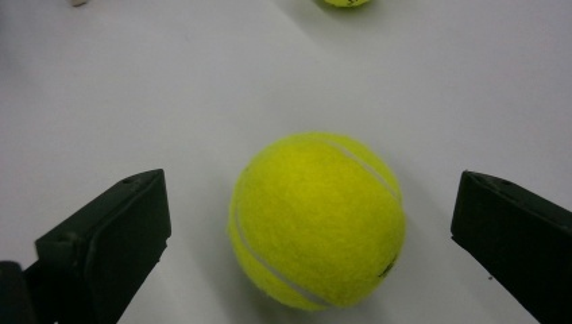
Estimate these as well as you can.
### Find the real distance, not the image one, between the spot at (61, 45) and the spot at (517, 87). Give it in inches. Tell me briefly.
Taking depth into account, the spot at (61, 45) and the spot at (517, 87) are 12.1 inches apart.

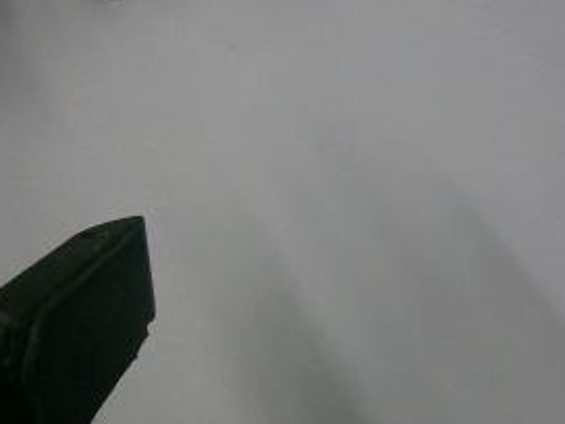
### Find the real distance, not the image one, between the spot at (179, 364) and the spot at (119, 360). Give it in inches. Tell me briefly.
Taking depth into account, the spot at (179, 364) and the spot at (119, 360) are 4.4 inches apart.

